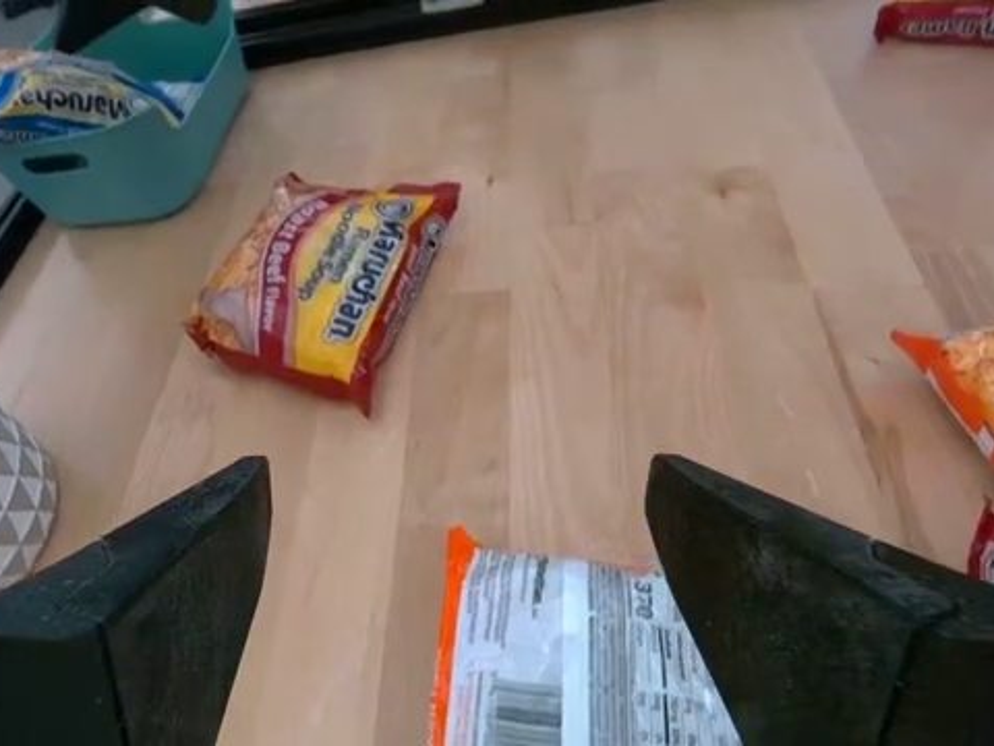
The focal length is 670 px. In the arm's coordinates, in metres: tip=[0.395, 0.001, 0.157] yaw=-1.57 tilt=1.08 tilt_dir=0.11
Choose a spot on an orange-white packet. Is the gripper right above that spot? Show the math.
Orange-white packet: at (572, 670)
Spot straight below the gripper: (524, 713)
Gap right in the picture ≈ 0.016 m
Gap up in the picture ≈ 0.011 m
Picture right, in the arm's axes = (cos(yaw), sin(yaw)) = (cos(-1.57), sin(-1.57)) = (0.001, -1.000)
Picture up, in the arm's axes = (-sin(yaw), cos(yaw)) = (1.000, 0.001)
Move = gap right × picture right + gap up × picture up = 0.016 × (0.001, -1.000) + 0.011 × (1.000, 0.001) = (0.011, -0.016) m
Target = tip + move = (0.395, 0.001) + (0.011, -0.016) = (0.406, -0.015) m
Length of the move = √(0.011² + (-0.016)²) = 0.019 m
Lined up (within 0.02 m)? 0.019 < 0.02, so yes
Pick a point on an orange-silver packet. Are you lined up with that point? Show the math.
Orange-silver packet: at (990, 369)
Spot straight below the gripper: (524, 713)
Gap right in the picture ≈ 0.179 m
Gap up in the picture ≈ 0.103 m
Picture right, in the arm's axes = (cos(yaw), sin(yaw)) = (cos(-1.57), sin(-1.57)) = (0.001, -1.000)
Picture up, in the arm's axes = (-sin(yaw), cos(yaw)) = (1.000, 0.001)
Move = gap right × picture right + gap up × picture up = 0.179 × (0.001, -1.000) + 0.103 × (1.000, 0.001) = (0.103, -0.179) m
Target = tip + move = (0.395, 0.001) + (0.103, -0.179) = (0.498, -0.178) m
Length of the move = √(0.103² + (-0.179)²) = 0.207 m
Lined up (within 0.02 m)? 0.207 ≥ 0.02, so no
